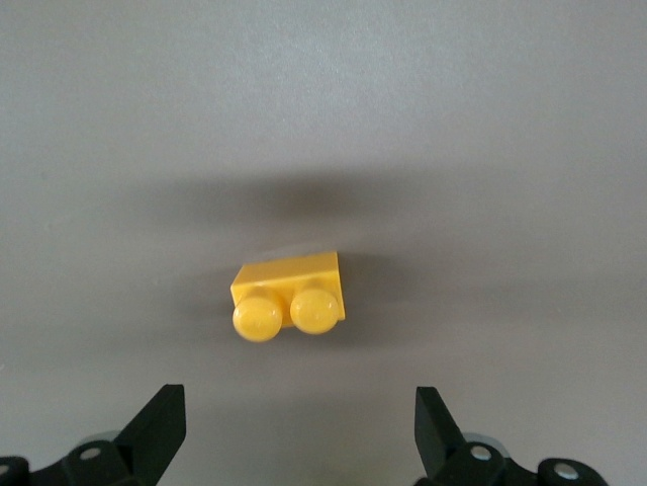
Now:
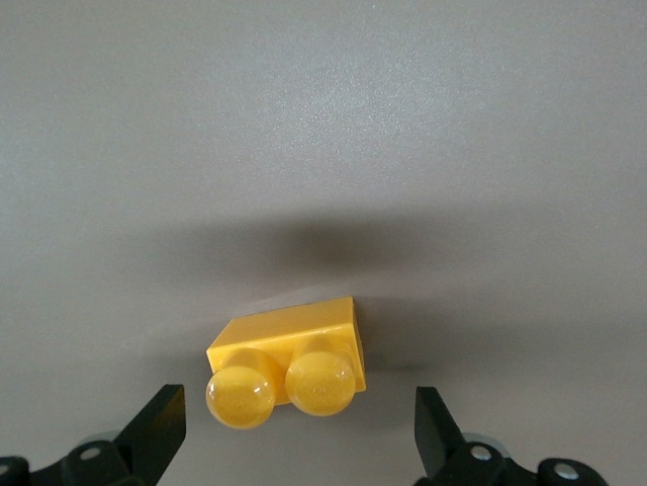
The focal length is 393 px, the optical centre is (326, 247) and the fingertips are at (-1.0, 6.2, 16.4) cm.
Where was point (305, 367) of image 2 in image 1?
[303, 300]
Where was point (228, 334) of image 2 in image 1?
[244, 275]
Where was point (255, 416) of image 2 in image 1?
[268, 332]
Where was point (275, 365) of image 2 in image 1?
[282, 298]
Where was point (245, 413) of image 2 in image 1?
[261, 329]
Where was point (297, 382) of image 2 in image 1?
[298, 310]
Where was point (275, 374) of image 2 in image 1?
[282, 304]
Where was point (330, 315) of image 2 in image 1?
[320, 264]
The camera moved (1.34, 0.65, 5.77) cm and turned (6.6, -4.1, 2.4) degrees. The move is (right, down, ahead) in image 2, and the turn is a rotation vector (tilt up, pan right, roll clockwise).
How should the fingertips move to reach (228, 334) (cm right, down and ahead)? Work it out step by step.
Match in image 1: (244, 275)
Lens distortion: small
With the camera's turn undone = (244, 275) rotated by (-6.6, 4.1, -2.4) degrees = (274, 323)
Parallax in x = 274 - 228 = 46 px
Pixels from centre = 274 - 326 = -52 px
Depth = (focal length * move right - pixels from centre * move ahead) / parallax = (393 * 1.34 - (-52) * 5.77) / 46 = (526.62 - (-300.04)) / 46 = 826.66 / 46 = 18.0 cm
Right of the camera = (x - centre x) * depth / focal length = (228 - 326) * 18.0 / 393 = -4.5 cm
Down from the camera = (y - centre y) * depth / focal length = (334 - 247) * 18.0 / 393 = 4.0 cm
Offset = (right, down, depth) - fingertips = (-4.5, 4.0, 18.0) - (-1.0, 6.2, 16.4) = (-3.5, -2.2, 1.6) cm
Would closing now pinch that exact spot? no
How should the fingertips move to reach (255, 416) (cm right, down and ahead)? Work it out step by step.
Match in image 1: (268, 332)
Lens distortion: small
With the camera's turn undone = (268, 332) rotated by (-6.6, 4.1, -2.4) degrees = (300, 382)
Parallax in x = 300 - 255 = 45 px
Pixels from centre = 300 - 326 = -26 px
Depth = (focal length * move right - pixels from centre * move ahead) / parallax = (393 * 1.34 - (-26) * 5.77) / 45 = (526.62 - (-150.02)) / 45 = 676.64 / 45 = 15.0 cm
Right of the camera = (x - centre x) * depth / focal length = (255 - 326) * 15.0 / 393 = -2.7 cm
Down from the camera = (y - centre y) * depth / focal length = (416 - 247) * 15.0 / 393 = 6.5 cm
Offset = (right, down, depth) - fingertips = (-2.7, 6.5, 15.0) - (-1.0, 6.2, 16.4) = (-1.7, 0.3, -1.4) cm
Would closing now pinch that exact spot? yes
